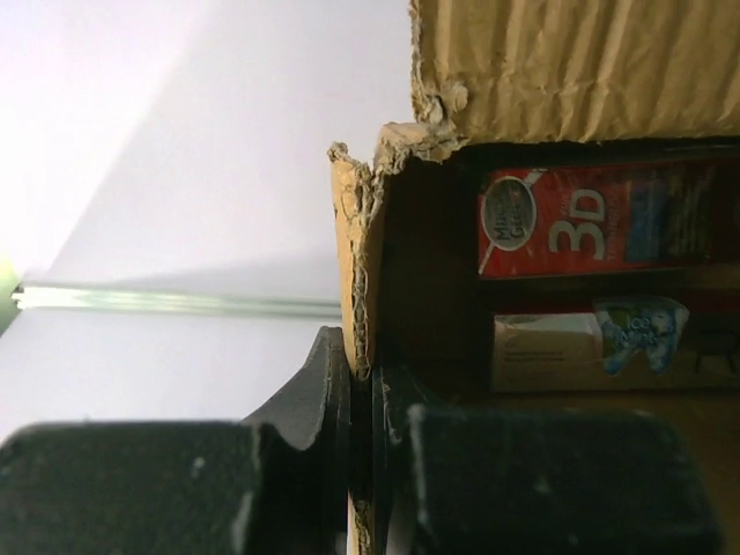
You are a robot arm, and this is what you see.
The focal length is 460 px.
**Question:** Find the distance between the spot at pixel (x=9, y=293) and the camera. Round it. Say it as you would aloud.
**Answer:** Thirty inches

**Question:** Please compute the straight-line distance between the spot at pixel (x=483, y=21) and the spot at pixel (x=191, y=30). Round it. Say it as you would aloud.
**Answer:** Twenty-one inches

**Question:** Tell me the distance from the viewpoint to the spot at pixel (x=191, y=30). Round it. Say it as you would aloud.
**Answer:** Twenty inches

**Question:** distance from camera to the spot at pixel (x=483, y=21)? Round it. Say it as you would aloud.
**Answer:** Four inches

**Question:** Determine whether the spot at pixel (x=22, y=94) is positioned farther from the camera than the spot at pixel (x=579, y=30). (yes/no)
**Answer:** Yes

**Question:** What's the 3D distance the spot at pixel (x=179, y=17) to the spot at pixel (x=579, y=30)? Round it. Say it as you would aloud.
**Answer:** Twenty-one inches

